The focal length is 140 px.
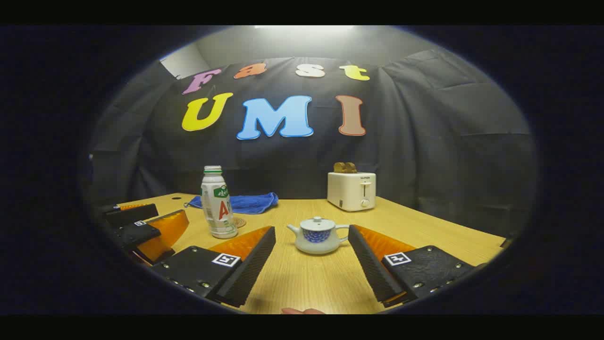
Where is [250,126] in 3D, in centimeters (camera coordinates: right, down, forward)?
(-25.7, -31.1, 62.8)

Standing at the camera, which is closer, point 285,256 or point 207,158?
point 285,256

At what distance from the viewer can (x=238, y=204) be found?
496 mm

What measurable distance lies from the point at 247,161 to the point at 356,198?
0.516 meters

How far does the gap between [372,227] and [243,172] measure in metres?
0.608

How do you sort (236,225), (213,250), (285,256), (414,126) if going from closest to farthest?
(213,250) → (285,256) → (236,225) → (414,126)

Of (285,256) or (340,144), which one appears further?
(340,144)

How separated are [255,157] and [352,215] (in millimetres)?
511

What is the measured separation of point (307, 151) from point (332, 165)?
0.141m

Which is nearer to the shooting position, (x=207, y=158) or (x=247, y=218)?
(x=247, y=218)

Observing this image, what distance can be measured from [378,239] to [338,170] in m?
0.521

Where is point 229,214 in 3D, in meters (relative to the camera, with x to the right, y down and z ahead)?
(-0.153, 0.079, 0.261)

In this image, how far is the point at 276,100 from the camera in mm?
624

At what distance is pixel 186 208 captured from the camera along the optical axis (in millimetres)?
425

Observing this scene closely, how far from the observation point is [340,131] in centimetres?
66.1

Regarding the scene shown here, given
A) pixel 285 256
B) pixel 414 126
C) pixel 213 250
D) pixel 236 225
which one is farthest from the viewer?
pixel 414 126

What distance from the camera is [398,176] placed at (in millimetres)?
629

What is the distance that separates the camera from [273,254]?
22.1 centimetres

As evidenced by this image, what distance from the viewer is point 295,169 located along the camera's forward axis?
2.194 ft

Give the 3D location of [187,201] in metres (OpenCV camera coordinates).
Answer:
(-0.567, 0.112, 0.513)

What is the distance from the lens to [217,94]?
1.954 feet

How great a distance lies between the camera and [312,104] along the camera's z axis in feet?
2.090

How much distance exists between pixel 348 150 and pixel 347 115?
22.0 centimetres
